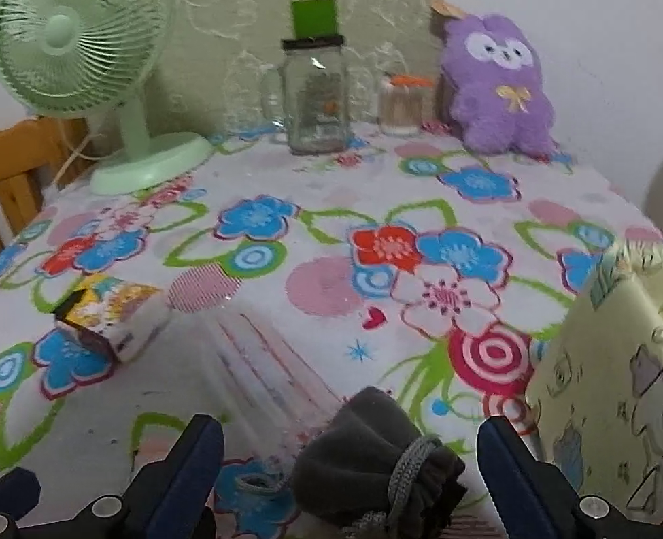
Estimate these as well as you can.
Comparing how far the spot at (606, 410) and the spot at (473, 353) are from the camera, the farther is the spot at (473, 353).
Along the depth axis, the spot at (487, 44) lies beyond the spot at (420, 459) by 32.6 centimetres.
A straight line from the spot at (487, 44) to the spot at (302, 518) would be 53.6 centimetres long.
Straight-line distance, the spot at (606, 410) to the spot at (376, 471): 7.8 centimetres.
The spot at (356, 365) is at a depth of 21.5 centimetres.
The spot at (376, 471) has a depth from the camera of 12.7 centimetres.
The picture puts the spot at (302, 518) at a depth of 14.7 centimetres.
